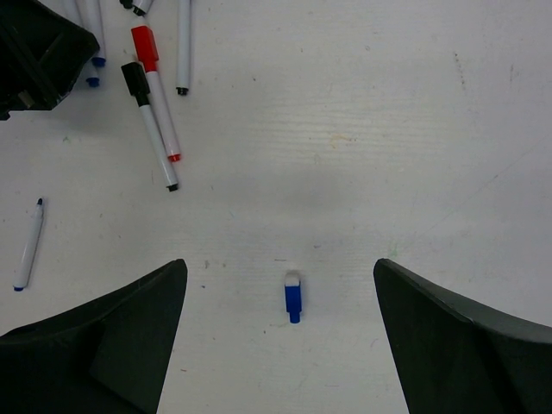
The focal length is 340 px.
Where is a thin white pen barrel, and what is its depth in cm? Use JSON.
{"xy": [147, 111], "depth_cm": 26.8}
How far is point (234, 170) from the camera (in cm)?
27.7
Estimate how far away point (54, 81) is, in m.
0.21
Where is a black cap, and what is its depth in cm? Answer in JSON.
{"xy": [133, 71], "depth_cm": 26.1}
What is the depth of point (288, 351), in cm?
29.5
